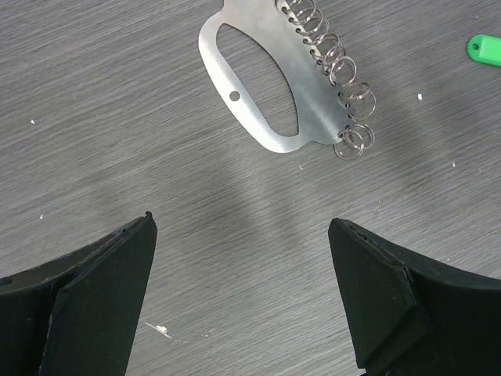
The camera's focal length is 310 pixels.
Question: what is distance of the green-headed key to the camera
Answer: 24.8 cm

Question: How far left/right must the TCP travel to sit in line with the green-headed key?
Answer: 19.5 cm to the right

